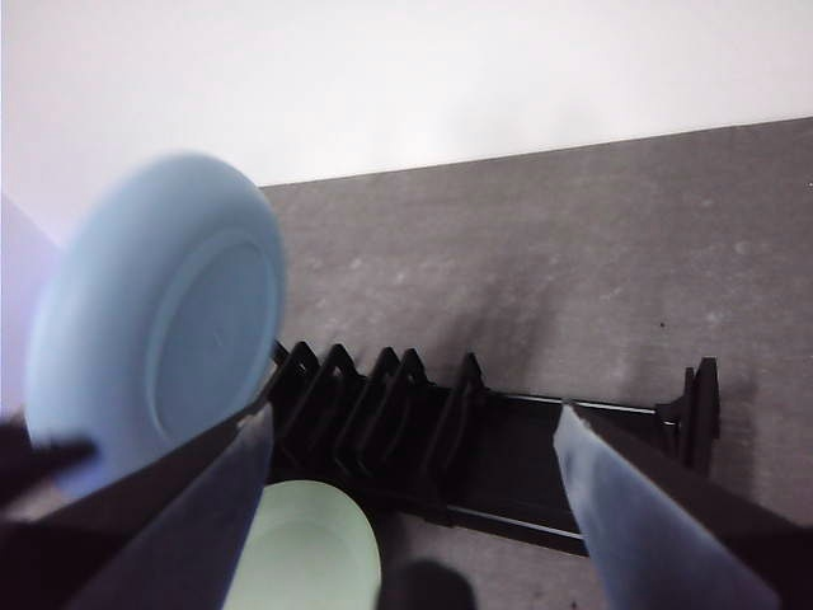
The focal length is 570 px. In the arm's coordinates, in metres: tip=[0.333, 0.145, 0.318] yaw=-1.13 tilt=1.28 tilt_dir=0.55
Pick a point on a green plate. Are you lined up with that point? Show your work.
Green plate: pixel (309, 555)
Spot straight below the gripper: below the image
Gap right in the image ≈ -0.193 m
Gap up in the image ≈ 0.144 m
Image right, in the arm's axes = (cos(yaw), sin(yaw)) = (cos(-1.13), sin(-1.13)) = (0.427, -0.904)
Image up, in the arm's axes = (-sin(yaw), cos(yaw)) = (0.904, 0.427)
Move = gap right * image right + gap up * image up = -0.193 * (0.427, -0.904) + 0.144 * (0.904, 0.427) = (0.048, 0.236) m
Goal = tip + move = (0.333, 0.145) + (0.048, 0.236) = (0.381, 0.381) m
Distance to move = sqrt(0.048^2 + 0.236^2) = 0.241 m
Lined up (within 0.02 m)? 0.241 >= 0.02, so no
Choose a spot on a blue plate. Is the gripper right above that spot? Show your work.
Blue plate: pixel (156, 323)
Spot straight below the gripper: below the image
Gap right in the image ≈ -0.152 m
Gap up in the image ≈ 0.130 m
Image right, in the arm's axes = (cos(yaw), sin(yaw)) = (cos(-1.13), sin(-1.13)) = (0.427, -0.904)
Image up, in the arm's axes = (-sin(yaw), cos(yaw)) = (0.904, 0.427)
Move = gap right * image right + gap up * image up = -0.152 * (0.427, -0.904) + 0.130 * (0.904, 0.427) = (0.053, 0.193) m
Goal = tip + move = (0.333, 0.145) + (0.053, 0.193) = (0.386, 0.338) m
Distance to move = sqrt(0.053^2 + 0.193^2) = 0.200 m
Lined up (within 0.02 m)? 0.200 >= 0.02, so no
